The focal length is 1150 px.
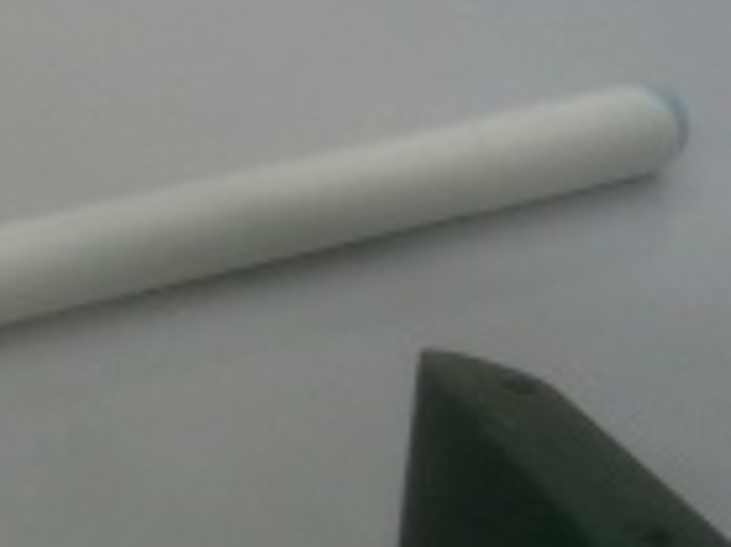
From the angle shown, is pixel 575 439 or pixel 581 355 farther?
pixel 581 355

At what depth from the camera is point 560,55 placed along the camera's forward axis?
0.19 meters

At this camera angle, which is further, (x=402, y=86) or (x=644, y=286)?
(x=402, y=86)

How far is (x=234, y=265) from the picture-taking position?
151 mm

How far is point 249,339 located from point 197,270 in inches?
0.44

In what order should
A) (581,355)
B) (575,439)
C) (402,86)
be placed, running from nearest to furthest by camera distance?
(575,439) < (581,355) < (402,86)

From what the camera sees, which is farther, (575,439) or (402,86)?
(402,86)

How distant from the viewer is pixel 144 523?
5.18 inches

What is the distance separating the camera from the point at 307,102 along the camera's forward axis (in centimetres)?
17.9

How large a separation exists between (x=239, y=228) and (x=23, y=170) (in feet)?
0.13

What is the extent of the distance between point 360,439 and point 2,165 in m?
0.07

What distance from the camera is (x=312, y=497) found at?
5.36 inches

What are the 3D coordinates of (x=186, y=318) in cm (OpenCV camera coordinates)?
(-2.4, 0.6, 15.1)

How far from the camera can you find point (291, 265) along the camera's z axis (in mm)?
158

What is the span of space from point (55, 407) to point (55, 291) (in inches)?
0.59

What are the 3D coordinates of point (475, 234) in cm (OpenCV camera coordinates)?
(1.4, -0.5, 16.4)

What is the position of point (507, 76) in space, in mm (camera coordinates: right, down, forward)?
(20, -29, 185)

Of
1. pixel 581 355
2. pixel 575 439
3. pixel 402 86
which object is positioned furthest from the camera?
pixel 402 86

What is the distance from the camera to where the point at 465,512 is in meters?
0.09

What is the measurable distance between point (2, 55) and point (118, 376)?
67mm

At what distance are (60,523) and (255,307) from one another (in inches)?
1.55

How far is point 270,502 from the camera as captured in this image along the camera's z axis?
0.444 feet

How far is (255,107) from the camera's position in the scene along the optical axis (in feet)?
0.58
